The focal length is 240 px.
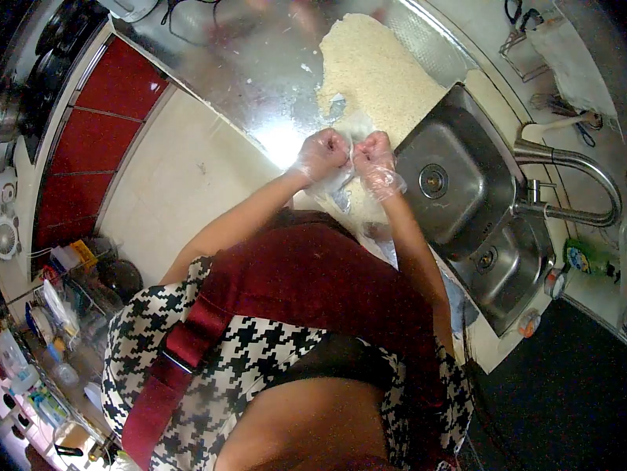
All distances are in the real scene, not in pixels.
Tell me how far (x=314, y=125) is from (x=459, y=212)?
0.561 metres

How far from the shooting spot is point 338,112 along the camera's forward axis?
469mm

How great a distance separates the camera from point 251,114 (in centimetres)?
47.7

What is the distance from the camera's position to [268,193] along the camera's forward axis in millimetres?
365

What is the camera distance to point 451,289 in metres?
0.549

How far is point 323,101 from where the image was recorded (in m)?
0.464

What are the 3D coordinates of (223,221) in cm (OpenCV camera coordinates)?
(-13.5, -2.1, 34.5)

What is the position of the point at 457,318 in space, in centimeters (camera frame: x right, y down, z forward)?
(40.5, 23.3, 56.3)

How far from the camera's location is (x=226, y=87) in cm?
46.1

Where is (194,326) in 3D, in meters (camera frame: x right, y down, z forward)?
(-0.094, 0.073, 0.166)

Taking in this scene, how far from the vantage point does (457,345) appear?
1.904ft

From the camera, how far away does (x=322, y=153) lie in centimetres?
38.2

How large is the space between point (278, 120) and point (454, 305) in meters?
0.636

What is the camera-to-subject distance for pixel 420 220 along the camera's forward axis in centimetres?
72.2
